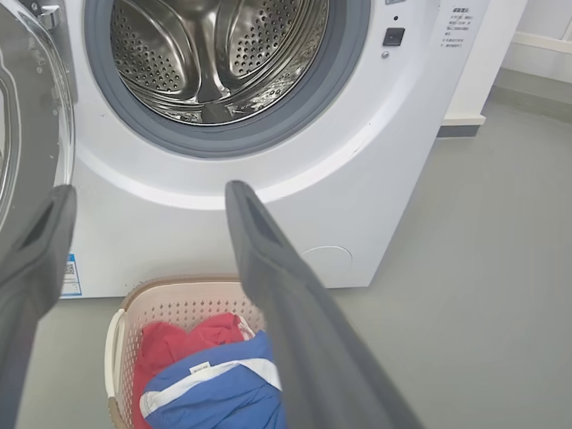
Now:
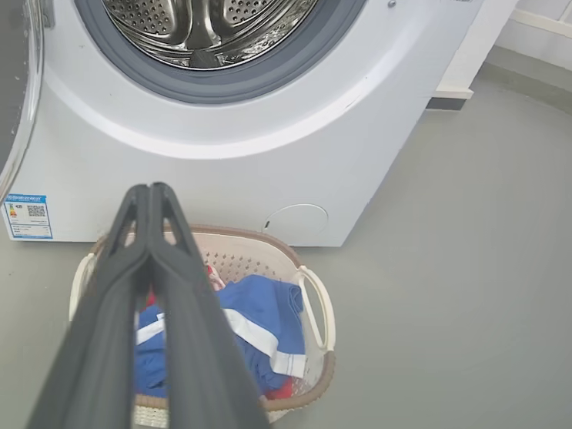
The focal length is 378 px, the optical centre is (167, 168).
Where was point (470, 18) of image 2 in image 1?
[462, 61]
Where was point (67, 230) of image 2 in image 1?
[96, 286]
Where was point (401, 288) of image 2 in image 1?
[435, 324]
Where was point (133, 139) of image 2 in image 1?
[154, 195]
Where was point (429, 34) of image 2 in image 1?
[425, 78]
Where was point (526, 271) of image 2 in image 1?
[563, 297]
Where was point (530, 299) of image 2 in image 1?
[570, 327]
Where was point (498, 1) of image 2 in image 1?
[496, 30]
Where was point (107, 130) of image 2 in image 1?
[129, 189]
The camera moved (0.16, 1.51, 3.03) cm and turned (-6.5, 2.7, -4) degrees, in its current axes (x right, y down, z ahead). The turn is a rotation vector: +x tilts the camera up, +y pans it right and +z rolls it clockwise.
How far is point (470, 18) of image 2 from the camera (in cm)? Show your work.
Same point in image 1: (462, 61)
Lens distortion: too large to triangulate
Depth by eye ≈ 42.7 cm
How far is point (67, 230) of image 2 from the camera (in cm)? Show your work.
Same point in image 1: (96, 286)
Lens distortion: small
Without the rotation = (96, 286) rotated by (6.5, -2.7, 4) degrees = (73, 236)
Shift in x = 73 − 67 = 6 px, too small to triangulate
Depth by eye ≈ 64.6 cm
